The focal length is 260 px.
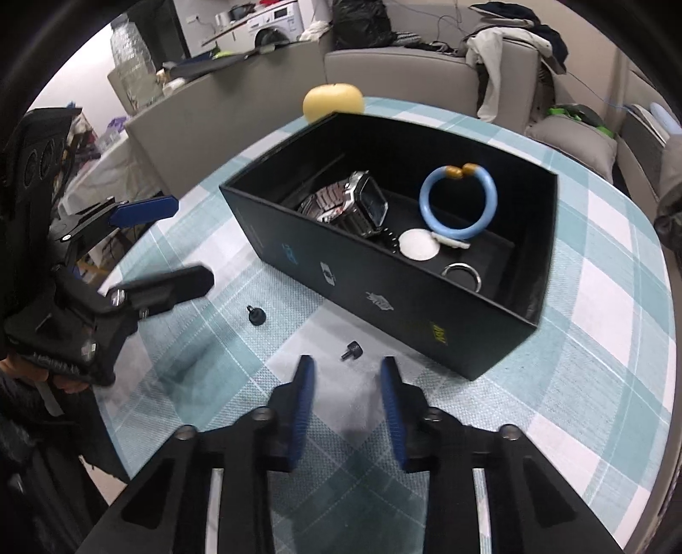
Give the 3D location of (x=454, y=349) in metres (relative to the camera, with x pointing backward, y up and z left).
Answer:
(-0.115, -0.026, -0.050)

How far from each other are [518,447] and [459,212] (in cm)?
17.3

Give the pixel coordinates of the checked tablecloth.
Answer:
(596,383)

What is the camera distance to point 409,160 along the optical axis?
17.5 centimetres

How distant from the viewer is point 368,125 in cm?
16.9

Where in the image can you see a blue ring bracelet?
[458, 200]

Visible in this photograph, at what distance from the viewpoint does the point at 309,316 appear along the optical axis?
0.164 metres

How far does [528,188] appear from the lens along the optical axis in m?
0.129

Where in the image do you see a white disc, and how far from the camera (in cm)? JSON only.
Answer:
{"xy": [420, 243], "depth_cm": 17.8}

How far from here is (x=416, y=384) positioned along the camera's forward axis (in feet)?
0.442

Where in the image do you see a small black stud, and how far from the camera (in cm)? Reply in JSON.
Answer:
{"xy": [352, 352], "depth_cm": 14.3}

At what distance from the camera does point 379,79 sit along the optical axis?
1040mm

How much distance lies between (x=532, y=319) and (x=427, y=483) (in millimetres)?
97

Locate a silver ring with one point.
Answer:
(462, 275)

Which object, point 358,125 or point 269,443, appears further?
point 358,125

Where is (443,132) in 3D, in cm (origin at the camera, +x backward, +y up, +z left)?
(-14.0, 10.7, -6.2)

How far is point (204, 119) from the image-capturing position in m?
0.282

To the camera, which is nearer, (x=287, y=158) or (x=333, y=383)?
(x=333, y=383)

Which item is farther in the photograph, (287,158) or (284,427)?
(287,158)

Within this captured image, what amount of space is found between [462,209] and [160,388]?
0.869 feet

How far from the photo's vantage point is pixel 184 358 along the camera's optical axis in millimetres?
159

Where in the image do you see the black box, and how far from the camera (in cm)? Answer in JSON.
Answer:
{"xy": [383, 294], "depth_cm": 11.7}

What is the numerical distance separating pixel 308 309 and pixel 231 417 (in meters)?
0.085
